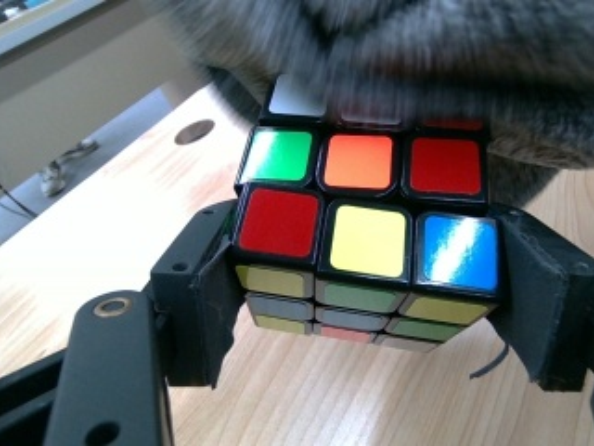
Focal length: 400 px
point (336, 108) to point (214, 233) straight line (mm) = 40
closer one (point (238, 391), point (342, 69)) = point (342, 69)
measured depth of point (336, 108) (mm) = 93
